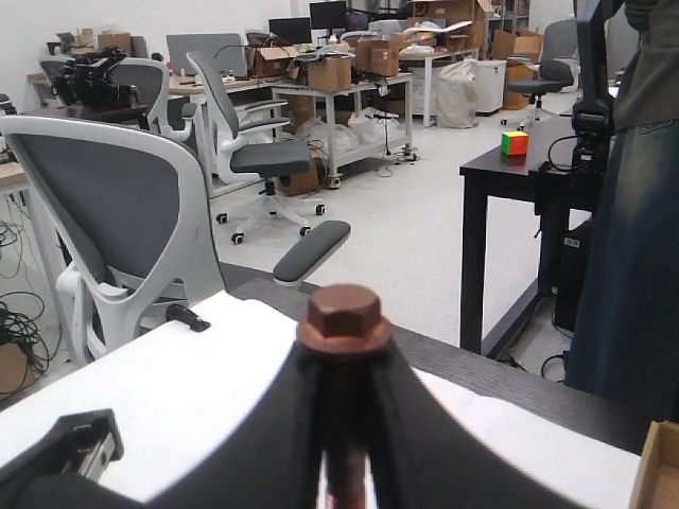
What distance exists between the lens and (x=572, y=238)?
179.6cm

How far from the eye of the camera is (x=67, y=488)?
0.135 metres

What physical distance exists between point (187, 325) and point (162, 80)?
2442 millimetres

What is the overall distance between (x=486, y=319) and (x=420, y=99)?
3.752 meters

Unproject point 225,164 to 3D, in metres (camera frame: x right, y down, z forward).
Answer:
(-0.596, -0.338, 2.705)

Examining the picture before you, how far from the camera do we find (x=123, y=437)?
0.526 meters

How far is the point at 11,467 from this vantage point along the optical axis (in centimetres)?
15.9

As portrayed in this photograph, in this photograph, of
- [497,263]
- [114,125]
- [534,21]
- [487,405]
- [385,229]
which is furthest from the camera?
[534,21]

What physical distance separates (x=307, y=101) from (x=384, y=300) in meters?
1.888

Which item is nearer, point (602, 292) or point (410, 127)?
point (602, 292)

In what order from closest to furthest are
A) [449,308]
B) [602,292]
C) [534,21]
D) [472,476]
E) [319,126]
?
[472,476]
[602,292]
[449,308]
[319,126]
[534,21]

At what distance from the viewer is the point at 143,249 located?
1.070m

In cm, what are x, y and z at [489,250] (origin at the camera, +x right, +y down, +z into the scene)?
(72.6, 10.2, 252.8)

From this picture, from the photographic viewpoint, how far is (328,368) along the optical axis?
10.2cm

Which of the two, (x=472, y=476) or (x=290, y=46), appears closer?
(x=472, y=476)

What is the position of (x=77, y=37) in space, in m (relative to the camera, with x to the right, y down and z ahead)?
(-2.128, -1.562, 4.260)

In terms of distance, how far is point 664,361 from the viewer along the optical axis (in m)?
1.006

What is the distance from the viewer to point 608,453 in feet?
1.555

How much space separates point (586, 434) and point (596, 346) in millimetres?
734

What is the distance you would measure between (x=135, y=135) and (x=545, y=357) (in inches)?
58.04

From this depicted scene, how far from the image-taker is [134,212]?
1.012 meters

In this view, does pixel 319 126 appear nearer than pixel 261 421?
No

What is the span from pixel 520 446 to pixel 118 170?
79.5 cm
